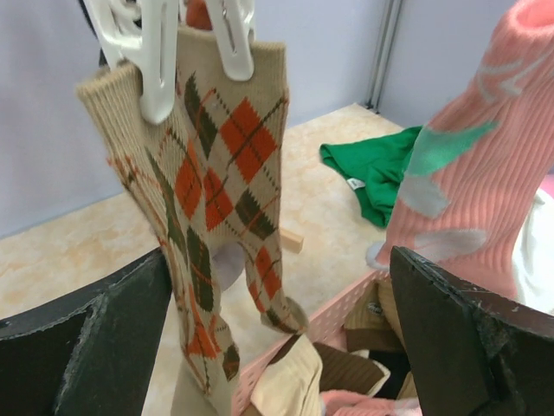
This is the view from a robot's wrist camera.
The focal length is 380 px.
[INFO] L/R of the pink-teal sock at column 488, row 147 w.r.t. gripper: right
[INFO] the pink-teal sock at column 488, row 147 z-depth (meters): 0.151
